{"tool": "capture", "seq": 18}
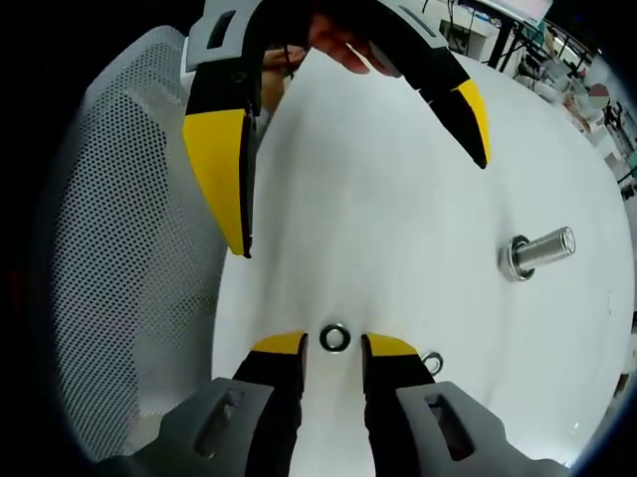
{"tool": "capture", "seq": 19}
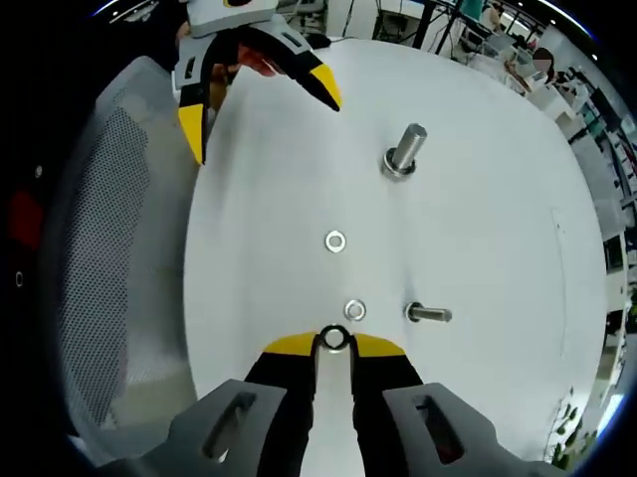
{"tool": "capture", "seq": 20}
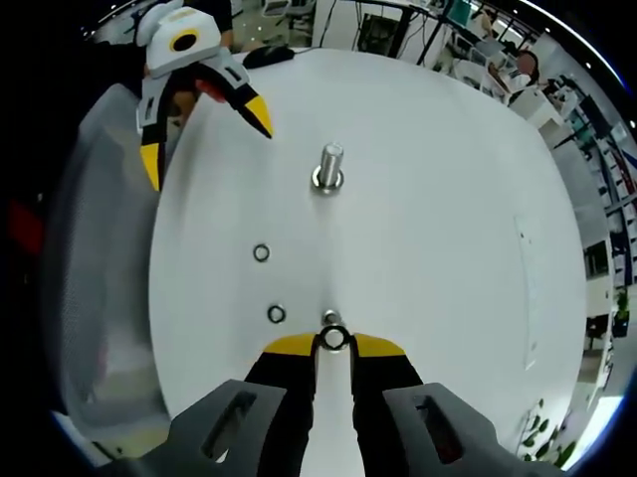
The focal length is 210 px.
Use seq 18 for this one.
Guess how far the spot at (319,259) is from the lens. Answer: 140 mm
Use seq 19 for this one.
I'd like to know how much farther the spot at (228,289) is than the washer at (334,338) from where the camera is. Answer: 46 mm
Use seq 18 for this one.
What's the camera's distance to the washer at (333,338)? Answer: 125 mm
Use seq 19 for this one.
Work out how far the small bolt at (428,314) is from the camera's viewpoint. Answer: 143 mm
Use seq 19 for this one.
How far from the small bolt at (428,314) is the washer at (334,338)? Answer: 74 mm
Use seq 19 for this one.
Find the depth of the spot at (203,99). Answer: 112 mm
